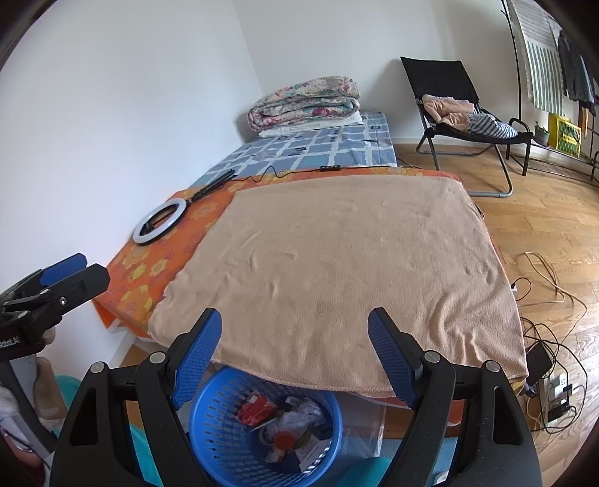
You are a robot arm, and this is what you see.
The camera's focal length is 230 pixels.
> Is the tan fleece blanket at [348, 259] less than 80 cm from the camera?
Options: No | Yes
Yes
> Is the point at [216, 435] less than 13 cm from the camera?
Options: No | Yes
No
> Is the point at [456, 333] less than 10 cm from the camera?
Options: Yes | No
No
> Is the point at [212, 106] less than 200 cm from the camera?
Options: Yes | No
Yes
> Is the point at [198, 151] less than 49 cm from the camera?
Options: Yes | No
No
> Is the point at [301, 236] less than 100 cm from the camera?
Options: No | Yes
Yes
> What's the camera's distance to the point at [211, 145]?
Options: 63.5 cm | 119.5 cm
119.5 cm
